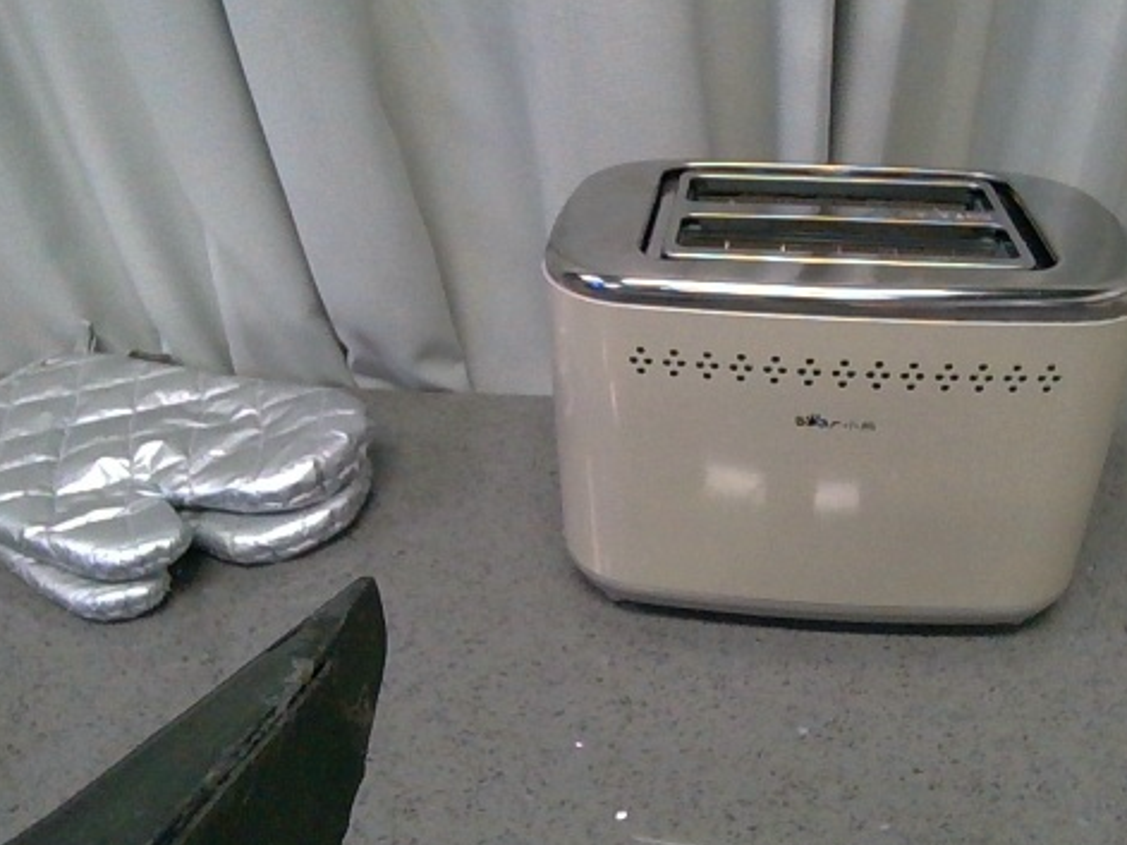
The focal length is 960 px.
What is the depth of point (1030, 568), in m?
0.429
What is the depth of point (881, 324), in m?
0.366
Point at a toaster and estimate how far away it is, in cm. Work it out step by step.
Location: (848, 405)
Endpoints: (556, 383), (1118, 404)
Size in pixels = sqrt((1118 - 556)^2 + (404 - 383)^2) = 562 px
Actual size: about 23.3 cm
Distance = focal length * actual size / size in pixels = 960 * 23.3 / 562 = 39.8 cm
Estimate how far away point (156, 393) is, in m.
0.574
